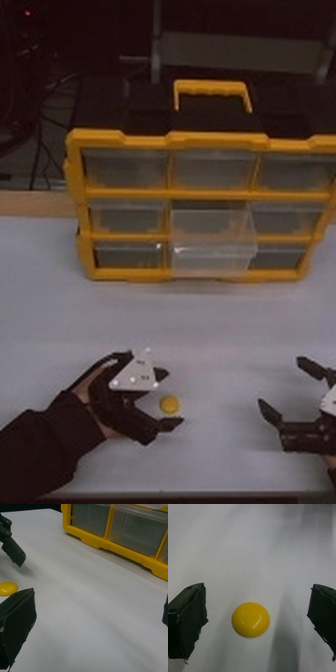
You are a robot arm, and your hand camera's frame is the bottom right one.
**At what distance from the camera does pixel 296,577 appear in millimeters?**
Approximately 152 mm

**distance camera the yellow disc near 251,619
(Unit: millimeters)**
Approximately 117 mm

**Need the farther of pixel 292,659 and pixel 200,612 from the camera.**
Pixel 292,659

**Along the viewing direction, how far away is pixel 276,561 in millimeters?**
Approximately 162 mm

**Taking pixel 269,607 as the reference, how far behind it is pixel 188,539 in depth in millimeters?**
Approximately 39 mm

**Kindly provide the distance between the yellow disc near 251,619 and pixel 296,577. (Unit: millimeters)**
Approximately 66 mm

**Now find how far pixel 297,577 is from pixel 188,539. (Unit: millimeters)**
Approximately 127 mm

